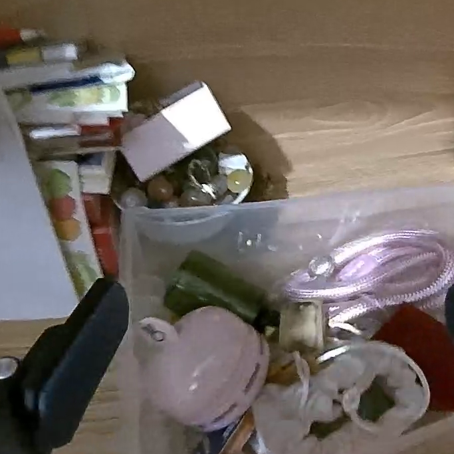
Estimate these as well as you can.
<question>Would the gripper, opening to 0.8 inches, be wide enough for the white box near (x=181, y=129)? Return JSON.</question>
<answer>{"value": false}</answer>
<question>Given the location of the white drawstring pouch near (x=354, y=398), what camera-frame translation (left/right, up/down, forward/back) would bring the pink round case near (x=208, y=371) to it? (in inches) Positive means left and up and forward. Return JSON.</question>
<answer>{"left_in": -2.4, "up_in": -0.3, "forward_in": -0.3}</answer>
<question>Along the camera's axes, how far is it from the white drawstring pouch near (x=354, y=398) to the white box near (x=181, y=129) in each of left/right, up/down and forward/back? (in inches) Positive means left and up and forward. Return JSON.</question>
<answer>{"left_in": 3.8, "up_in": 4.7, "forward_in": 4.3}</answer>
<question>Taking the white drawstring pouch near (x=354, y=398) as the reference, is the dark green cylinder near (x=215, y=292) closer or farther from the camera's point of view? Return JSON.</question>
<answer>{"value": "farther"}</answer>
